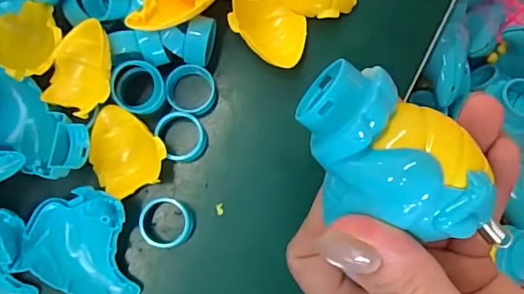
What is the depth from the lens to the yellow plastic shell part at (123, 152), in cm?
24.0
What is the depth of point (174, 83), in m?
0.242
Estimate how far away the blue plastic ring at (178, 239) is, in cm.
24.0
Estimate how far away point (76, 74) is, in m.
0.224
